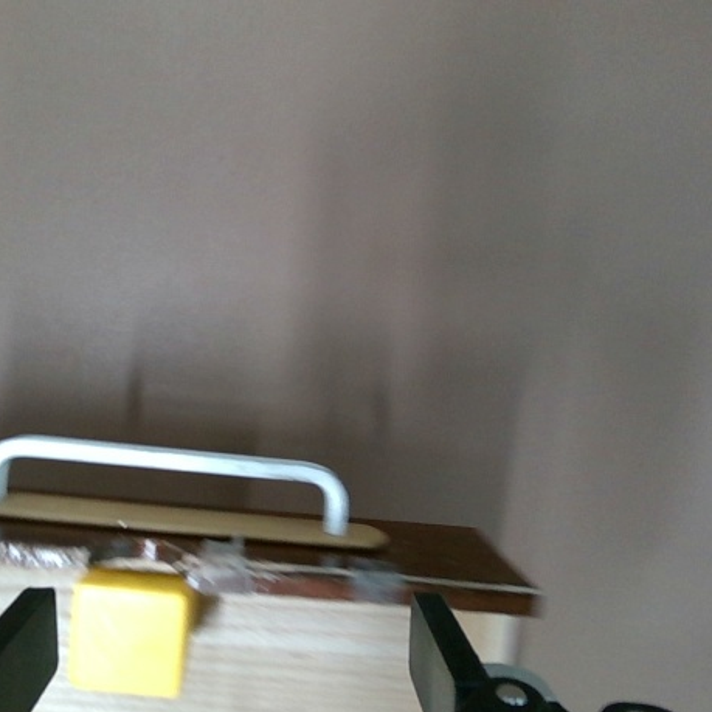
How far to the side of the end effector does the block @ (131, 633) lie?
Close to 0.053 meters left.
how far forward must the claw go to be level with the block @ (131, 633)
0.096 meters ahead.
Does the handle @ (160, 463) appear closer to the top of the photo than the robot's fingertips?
Yes.
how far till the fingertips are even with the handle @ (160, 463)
0.122 meters.
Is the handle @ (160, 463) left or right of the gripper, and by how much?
Something like 0.043 meters left.
